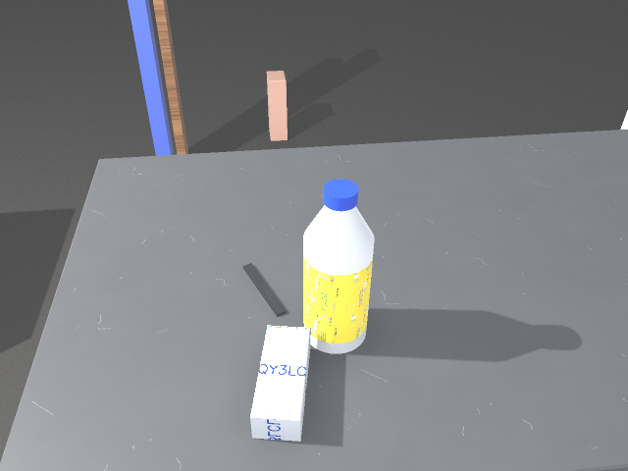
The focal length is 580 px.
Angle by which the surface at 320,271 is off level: 90 deg
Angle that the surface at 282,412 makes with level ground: 0 deg
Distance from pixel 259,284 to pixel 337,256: 173 millimeters
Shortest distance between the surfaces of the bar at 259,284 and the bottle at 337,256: 24 millimeters
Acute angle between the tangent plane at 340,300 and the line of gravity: 0 deg
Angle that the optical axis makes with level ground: 38 deg
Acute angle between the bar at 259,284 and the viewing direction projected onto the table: 29 deg
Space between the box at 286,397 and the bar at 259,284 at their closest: 41 millimeters
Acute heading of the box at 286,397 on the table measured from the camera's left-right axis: 86 deg
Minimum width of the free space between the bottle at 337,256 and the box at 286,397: 4 millimeters
